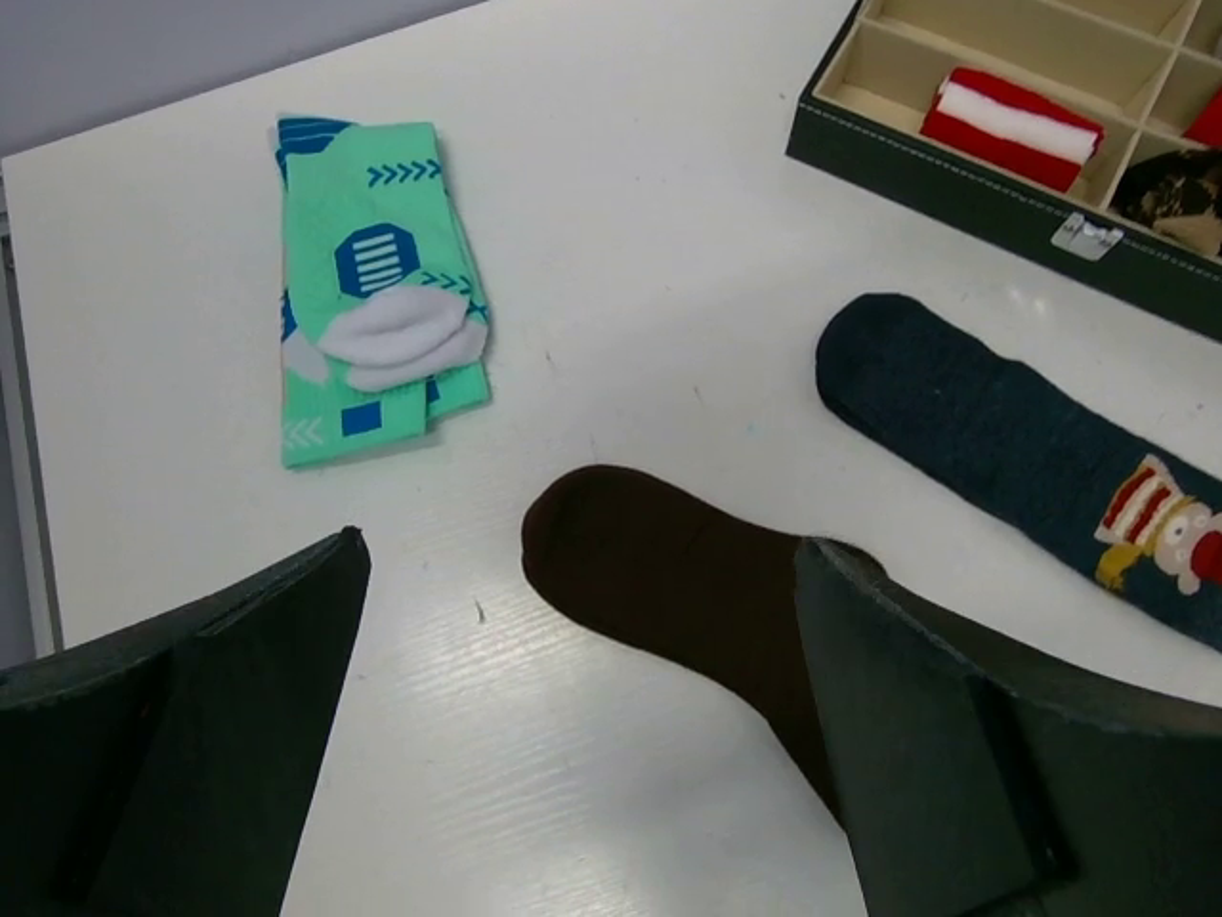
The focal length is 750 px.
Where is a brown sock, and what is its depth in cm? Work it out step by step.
Pixel: (652, 568)
Opposite edges: (682, 664), (779, 534)
Apparent span = √((779 - 682)² + (664 - 534)²) = 162 px
Actual span ≈ 8.4 cm
Depth = focal length × actual span / apparent span = 750 × 8.4 / 162 = 38.9 cm
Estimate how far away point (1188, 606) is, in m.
0.363
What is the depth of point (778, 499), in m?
0.398
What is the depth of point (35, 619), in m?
0.414
